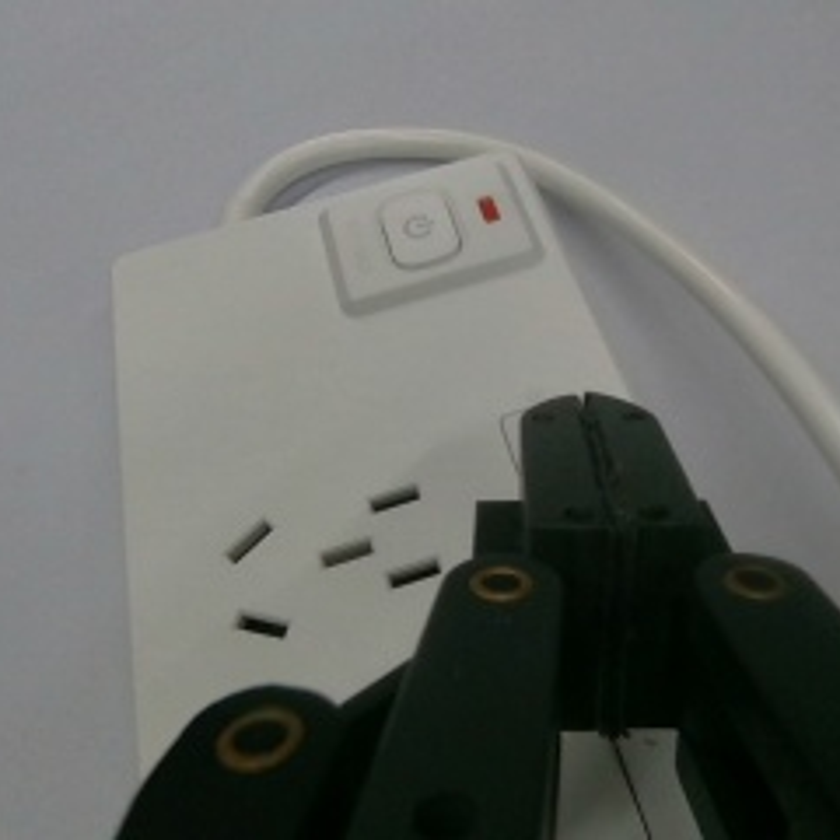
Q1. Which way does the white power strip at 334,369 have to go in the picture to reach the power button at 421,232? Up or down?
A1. Up.

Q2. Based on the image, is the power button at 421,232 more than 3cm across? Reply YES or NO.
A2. NO.

